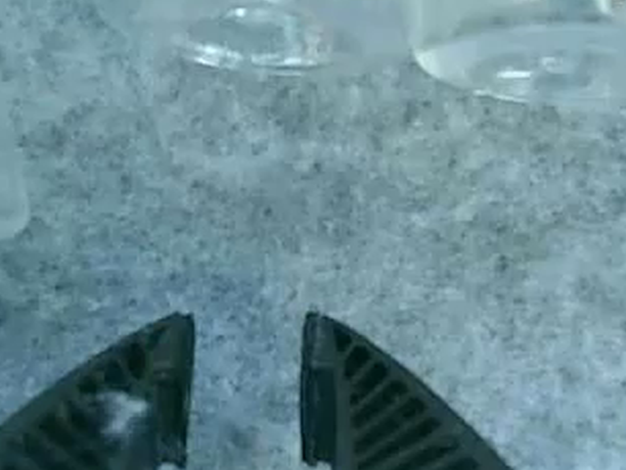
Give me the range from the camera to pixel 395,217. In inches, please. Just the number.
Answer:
5.5
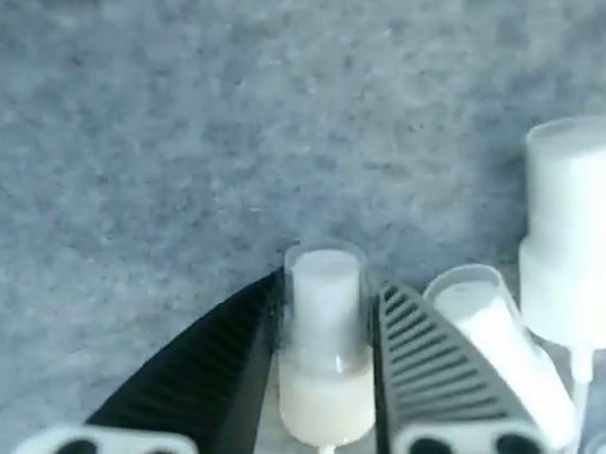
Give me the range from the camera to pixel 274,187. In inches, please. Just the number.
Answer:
4.0
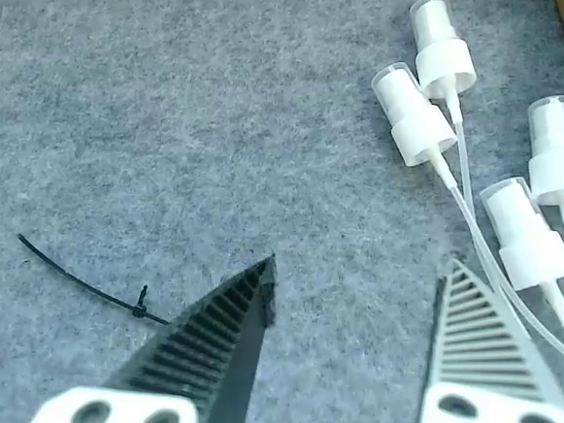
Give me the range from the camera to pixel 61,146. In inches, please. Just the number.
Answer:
9.0
